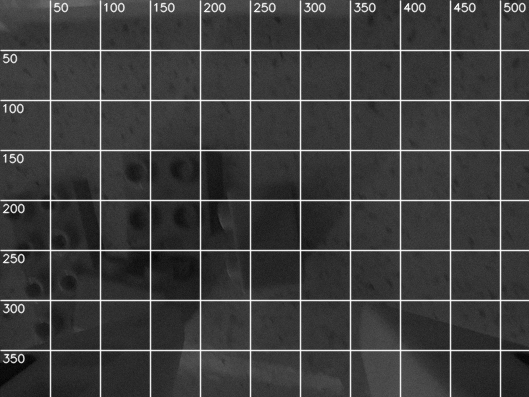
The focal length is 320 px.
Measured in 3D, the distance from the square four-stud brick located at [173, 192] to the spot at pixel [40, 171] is 7.3 centimeters.
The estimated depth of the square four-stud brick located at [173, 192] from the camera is 11.1 centimeters.
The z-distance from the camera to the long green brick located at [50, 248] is 13.0 centimeters.
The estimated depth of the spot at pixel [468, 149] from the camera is 11.7 centimeters.
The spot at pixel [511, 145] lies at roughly 11.5 centimeters from the camera.
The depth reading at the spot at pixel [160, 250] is 13.4 centimeters.
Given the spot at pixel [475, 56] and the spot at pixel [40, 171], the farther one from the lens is the spot at pixel [40, 171].
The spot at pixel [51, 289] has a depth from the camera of 12.9 centimeters.
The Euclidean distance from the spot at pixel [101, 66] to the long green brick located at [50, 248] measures 7.8 centimeters.
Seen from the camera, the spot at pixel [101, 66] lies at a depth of 13.4 centimeters.
